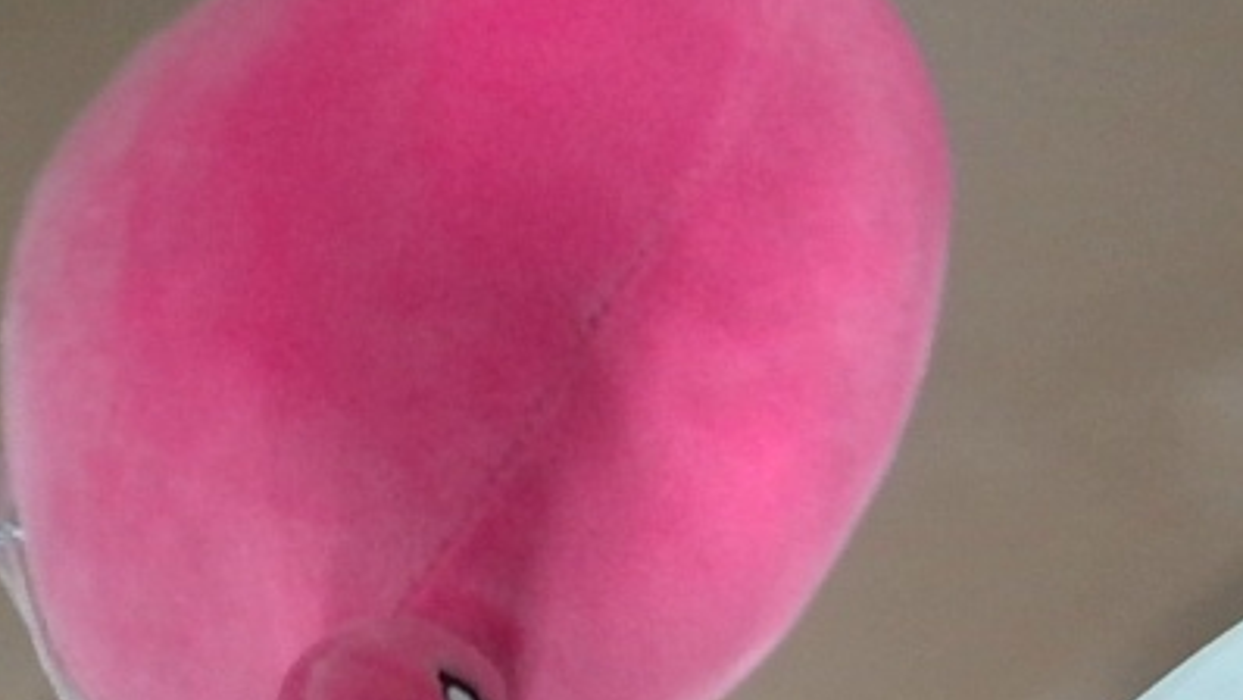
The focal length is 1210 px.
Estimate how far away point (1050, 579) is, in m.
0.683
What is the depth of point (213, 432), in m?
0.158
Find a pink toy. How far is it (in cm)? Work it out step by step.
Location: (473, 301)
Opposite edges: (47, 177), (734, 683)
Size in pixels = √((734 - 47)² + (683 - 177)²) = 853 px
Real size ≈ 12.4 cm
Distance = focal length × real size / size in pixels = 1210 × 12.4 / 853 = 17.6 cm
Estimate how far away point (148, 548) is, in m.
0.157
